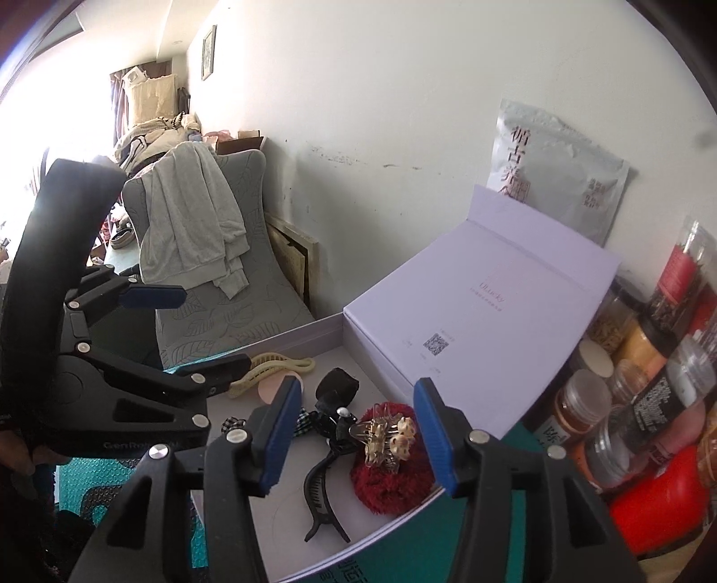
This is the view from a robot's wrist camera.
distance the point at (413, 534) and the point at (209, 119)
Report lengths in cm. Use a full sentence.
The point at (413, 534) and the point at (209, 119) are 211.5 centimeters apart.

Which is nearer to us in this shot, the point at (256, 382) or the point at (356, 265)? Use a full sentence.
Of the two, the point at (256, 382) and the point at (356, 265), the one nearest the camera is the point at (256, 382).

What's the distance from my viewpoint to the point at (304, 472), in cm? Use a full sentence.
The camera is separated from the point at (304, 472) by 22.7 centimeters.

